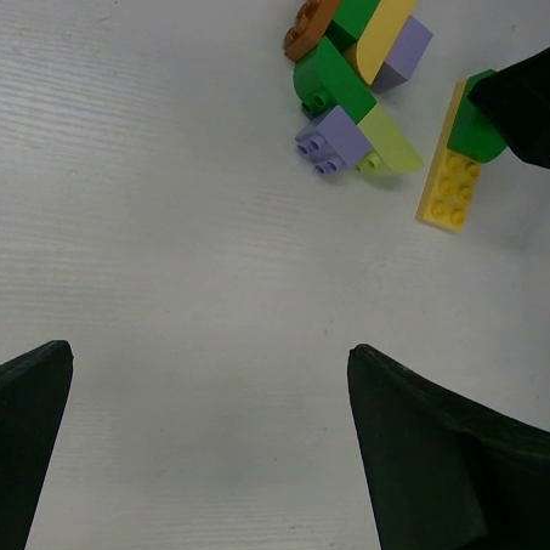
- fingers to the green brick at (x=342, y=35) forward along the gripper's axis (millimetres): 197
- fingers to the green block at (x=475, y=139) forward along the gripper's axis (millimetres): 187
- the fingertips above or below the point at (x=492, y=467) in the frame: above
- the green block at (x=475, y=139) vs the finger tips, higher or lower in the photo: higher
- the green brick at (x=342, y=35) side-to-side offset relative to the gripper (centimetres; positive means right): +7
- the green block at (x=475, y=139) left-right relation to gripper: right
